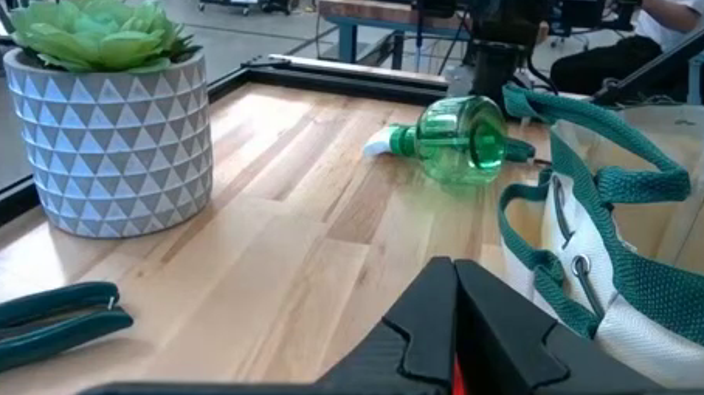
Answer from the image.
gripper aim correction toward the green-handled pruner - 9 inches to the left, then 5 inches down
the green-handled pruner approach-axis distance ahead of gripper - 6 inches
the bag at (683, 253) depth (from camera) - 13 inches
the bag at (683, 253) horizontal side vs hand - right
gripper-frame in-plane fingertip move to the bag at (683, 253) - 7 inches to the right, then 3 inches down
